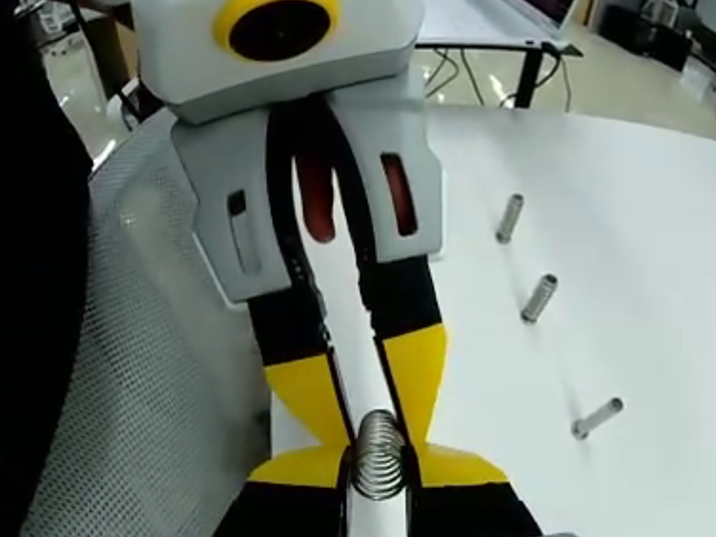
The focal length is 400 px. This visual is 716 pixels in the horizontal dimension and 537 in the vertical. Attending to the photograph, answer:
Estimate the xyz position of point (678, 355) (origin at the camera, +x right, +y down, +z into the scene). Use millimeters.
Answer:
(325, 88, 307)

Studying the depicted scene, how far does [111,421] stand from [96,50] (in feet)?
7.340

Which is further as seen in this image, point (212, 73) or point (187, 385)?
point (187, 385)

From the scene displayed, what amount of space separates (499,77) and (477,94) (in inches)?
16.54

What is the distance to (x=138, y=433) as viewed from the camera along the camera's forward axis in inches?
8.78

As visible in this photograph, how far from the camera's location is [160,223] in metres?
0.282

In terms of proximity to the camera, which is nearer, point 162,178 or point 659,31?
point 162,178

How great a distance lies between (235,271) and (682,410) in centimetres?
39.6

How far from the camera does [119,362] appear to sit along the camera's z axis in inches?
8.84

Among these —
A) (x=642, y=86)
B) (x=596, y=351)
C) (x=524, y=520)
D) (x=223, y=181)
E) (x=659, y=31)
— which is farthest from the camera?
(x=659, y=31)

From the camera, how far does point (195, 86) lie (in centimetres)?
9.2

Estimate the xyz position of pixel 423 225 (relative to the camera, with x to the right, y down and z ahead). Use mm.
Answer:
(21, -14, 126)

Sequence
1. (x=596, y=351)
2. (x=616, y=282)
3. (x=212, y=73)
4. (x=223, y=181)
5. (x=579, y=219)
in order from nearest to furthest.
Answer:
1. (x=212, y=73)
2. (x=223, y=181)
3. (x=596, y=351)
4. (x=616, y=282)
5. (x=579, y=219)

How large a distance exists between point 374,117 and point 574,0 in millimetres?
478

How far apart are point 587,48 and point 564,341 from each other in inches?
166.66

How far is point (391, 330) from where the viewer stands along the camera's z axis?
0.127m

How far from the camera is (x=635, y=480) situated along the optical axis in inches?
9.33

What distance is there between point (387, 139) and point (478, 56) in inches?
122.52

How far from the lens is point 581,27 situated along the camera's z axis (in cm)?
372.9

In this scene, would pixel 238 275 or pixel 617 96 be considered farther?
pixel 617 96

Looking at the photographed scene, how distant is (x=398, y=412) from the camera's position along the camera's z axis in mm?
129

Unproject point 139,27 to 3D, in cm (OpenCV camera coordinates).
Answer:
(-5.1, -5.6, 7.2)

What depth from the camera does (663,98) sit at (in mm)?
2614
